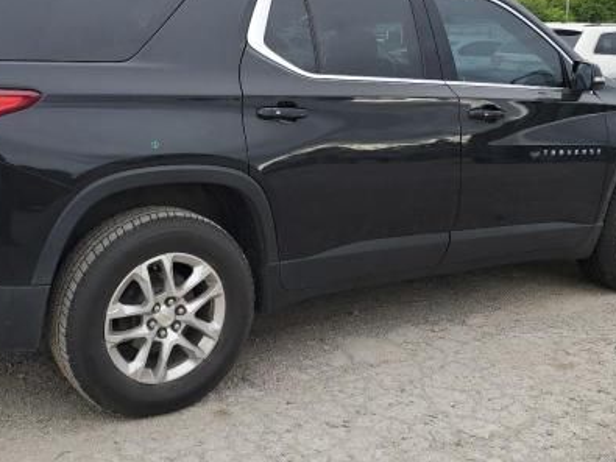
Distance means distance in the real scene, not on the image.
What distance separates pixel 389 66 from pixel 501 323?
153 cm

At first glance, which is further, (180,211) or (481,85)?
(481,85)

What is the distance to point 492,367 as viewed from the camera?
378 cm

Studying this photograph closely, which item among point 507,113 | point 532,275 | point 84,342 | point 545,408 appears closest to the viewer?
point 84,342

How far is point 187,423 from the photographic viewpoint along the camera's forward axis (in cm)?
313

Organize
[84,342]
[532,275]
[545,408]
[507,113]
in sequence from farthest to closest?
[532,275] > [507,113] > [545,408] > [84,342]

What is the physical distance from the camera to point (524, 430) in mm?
3229

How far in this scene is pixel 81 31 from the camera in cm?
285

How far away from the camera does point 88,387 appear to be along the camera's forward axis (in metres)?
2.94

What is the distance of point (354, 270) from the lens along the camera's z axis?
3643mm

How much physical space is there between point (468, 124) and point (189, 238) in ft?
5.16

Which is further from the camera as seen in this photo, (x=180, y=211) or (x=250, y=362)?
(x=250, y=362)

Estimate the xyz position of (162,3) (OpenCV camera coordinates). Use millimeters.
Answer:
(-556, -871, 3051)

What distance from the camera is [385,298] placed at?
4.61 m

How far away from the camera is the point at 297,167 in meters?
3.29

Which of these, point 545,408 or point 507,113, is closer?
point 545,408

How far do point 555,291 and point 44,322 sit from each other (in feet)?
10.3

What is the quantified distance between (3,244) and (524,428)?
81.3 inches

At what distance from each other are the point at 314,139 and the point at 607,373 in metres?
1.72

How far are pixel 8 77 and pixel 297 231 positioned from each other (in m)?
1.32

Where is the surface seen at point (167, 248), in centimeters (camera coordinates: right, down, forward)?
(-52, 7, 297)

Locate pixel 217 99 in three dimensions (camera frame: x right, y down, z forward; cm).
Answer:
(-34, -50, 306)

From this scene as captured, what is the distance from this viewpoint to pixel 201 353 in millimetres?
3176
